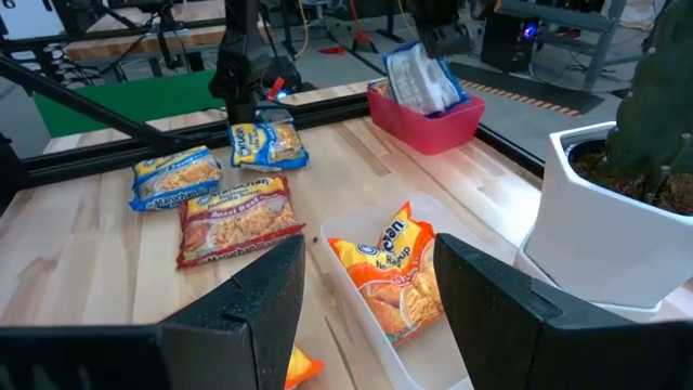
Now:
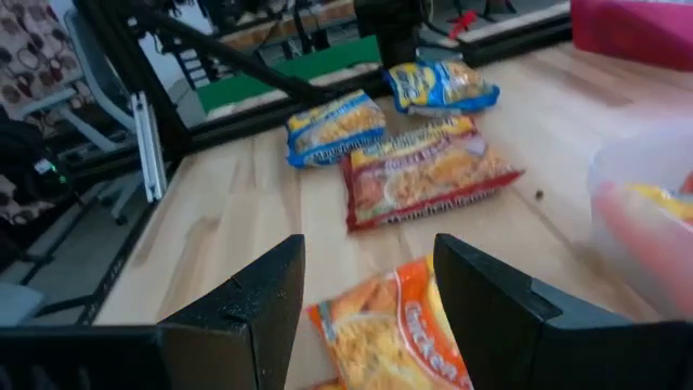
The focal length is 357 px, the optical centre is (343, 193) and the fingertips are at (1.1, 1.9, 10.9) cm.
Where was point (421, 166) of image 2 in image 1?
[236, 218]
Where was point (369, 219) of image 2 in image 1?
[194, 259]
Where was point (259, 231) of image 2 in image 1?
[97, 271]
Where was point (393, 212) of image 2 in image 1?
[212, 254]
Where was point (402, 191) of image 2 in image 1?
[220, 237]
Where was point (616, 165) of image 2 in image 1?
[342, 228]
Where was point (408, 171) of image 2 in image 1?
[226, 222]
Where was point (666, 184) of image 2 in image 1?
[365, 241]
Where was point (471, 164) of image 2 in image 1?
[270, 218]
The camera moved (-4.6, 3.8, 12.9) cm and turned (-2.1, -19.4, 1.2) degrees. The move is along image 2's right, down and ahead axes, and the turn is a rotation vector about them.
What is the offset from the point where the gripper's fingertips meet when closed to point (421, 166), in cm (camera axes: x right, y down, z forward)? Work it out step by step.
Match in image 1: (236, 218)
Lens distortion: small
With the camera's turn undone = (236, 218) rotated by (2.1, 19.4, -1.2) degrees = (360, 205)
Parallax in x = 360 - 421 = -61 px
Pixels from centre = 360 - 343 = 17 px
Depth = (focal length * move right - pixels from centre * move ahead) / parallax = (357 * (-4.6) - 17 * 12.9) / (-61) = (-1642.2 - 219.3) / (-61) = -1861.5 / (-61) = 30.5 cm
Right of the camera = (x - centre x) * depth / focal length = (421 - 343) * 30.5 / 357 = 6.7 cm
Down from the camera = (y - centre y) * depth / focal length = (166 - 193) * 30.5 / 357 = -2.3 cm
Offset = (right, down, depth) - fingertips = (6.7, -2.3, 30.5) - (1.1, 1.9, 10.9) = (5.6, -4.2, 19.6) cm
If I closed now, would that point be between the fingertips? no
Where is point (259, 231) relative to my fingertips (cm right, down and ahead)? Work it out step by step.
Match in image 1: (97, 271)
Lens distortion: small
With the camera's turn undone = (97, 271) rotated by (2.1, 19.4, -1.2) degrees = (248, 250)
Parallax in y = 250 - 231 = 19 px
Pixels from centre = 250 - 193 = 57 px
Depth = (focal length * move down - pixels from centre * move ahead) / parallax = (357 * 3.8 - 57 * 12.9) / 19 = (1356.6 - 735.3) / 19 = 621.3 / 19 = 32.7 cm
Right of the camera = (x - centre x) * depth / focal length = (259 - 343) * 32.7 / 357 = -7.7 cm
Down from the camera = (y - centre y) * depth / focal length = (231 - 193) * 32.7 / 357 = 3.5 cm
Offset = (right, down, depth) - fingertips = (-7.7, 3.5, 32.7) - (1.1, 1.9, 10.9) = (-8.8, 1.6, 21.8) cm
If I closed now, would that point be between the fingertips? no
